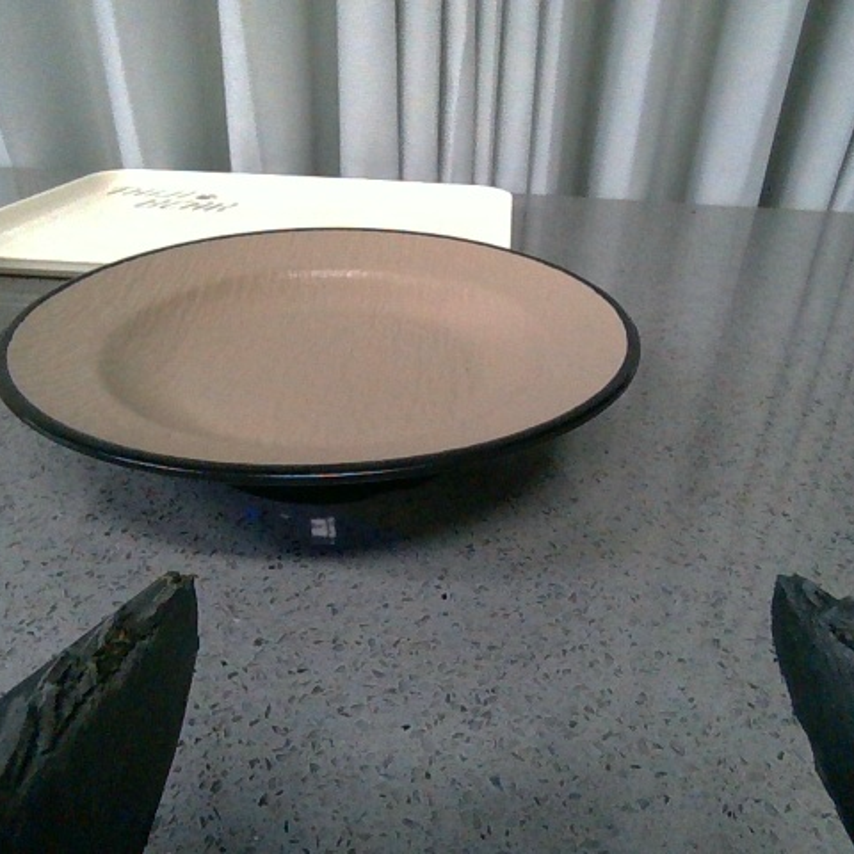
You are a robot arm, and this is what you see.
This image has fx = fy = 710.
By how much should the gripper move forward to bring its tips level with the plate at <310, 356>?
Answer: Roughly 19.9 centimeters
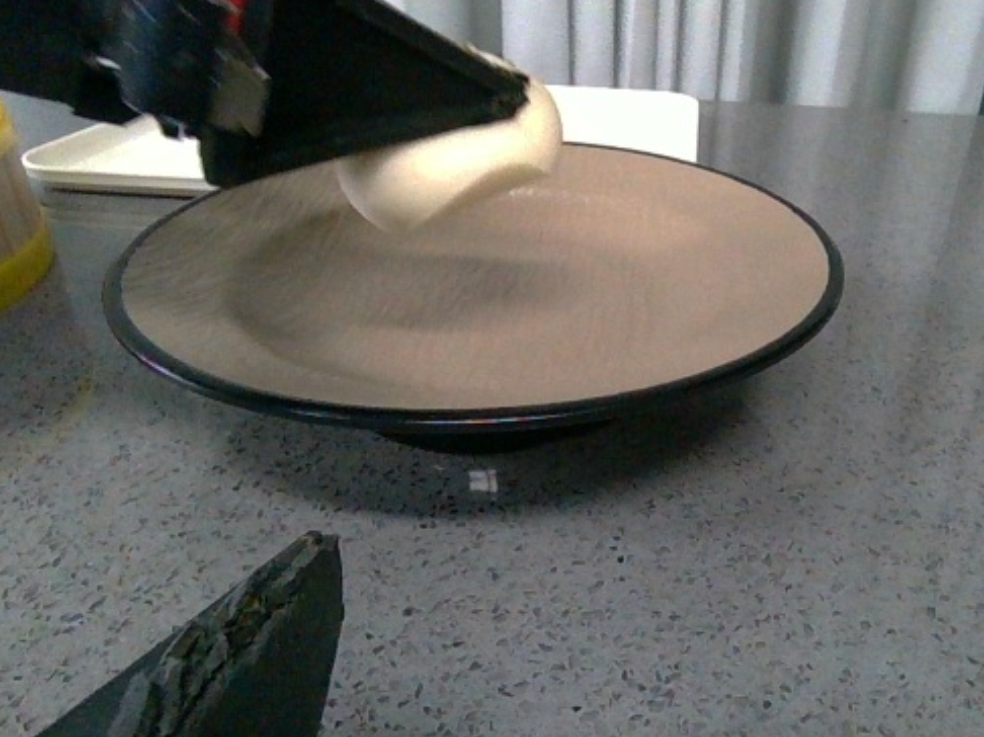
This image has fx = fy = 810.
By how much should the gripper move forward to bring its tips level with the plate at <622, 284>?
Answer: Roughly 19.7 centimeters
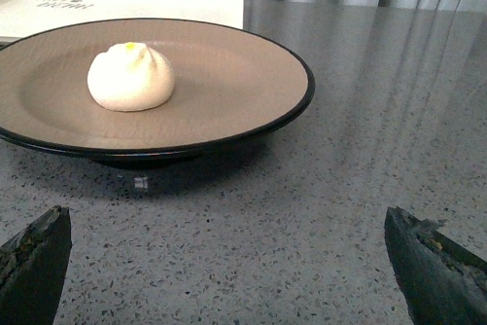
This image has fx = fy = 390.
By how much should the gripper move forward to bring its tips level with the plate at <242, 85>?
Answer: Roughly 18.8 centimeters
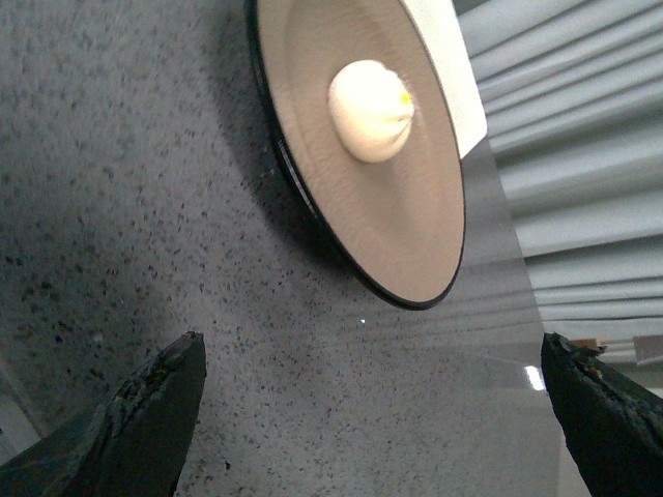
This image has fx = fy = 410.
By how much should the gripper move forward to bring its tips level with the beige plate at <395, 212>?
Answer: Roughly 17.7 centimeters
